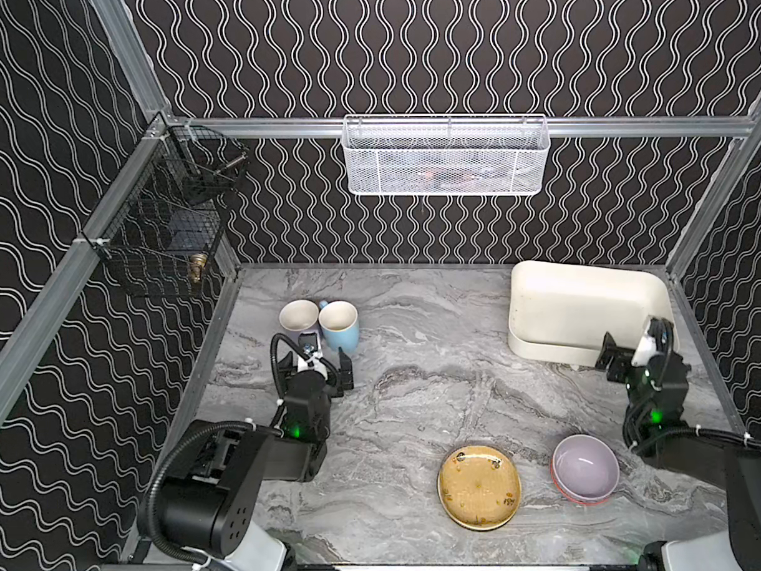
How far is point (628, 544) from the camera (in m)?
0.813
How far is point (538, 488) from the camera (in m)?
0.870
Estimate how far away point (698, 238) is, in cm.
115.5
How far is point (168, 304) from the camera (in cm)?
98.1
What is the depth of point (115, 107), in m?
0.821
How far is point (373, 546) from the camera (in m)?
0.811
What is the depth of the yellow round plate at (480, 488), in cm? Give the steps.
Physical span ≈ 15.2 cm
Edges: (444, 510), (515, 465)
Span in pixels = sqrt((515 - 444)^2 + (510 - 465)^2) = 84 px
Focal length ≈ 470 px
Depth = focal length * physical span / span in pixels = 470 * 15.2 / 84 = 85.0 cm
